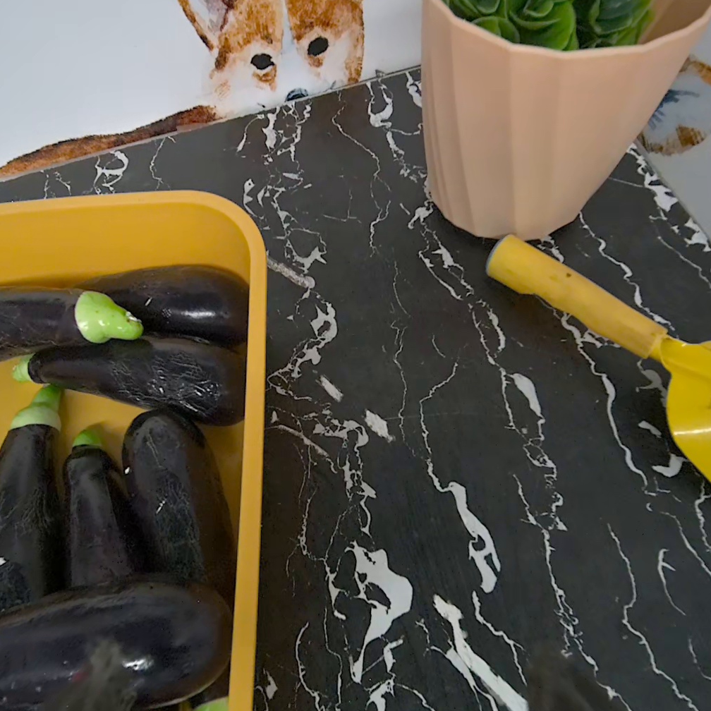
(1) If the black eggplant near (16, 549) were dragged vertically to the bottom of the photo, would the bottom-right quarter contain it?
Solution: no
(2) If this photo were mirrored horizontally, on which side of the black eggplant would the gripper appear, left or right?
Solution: left
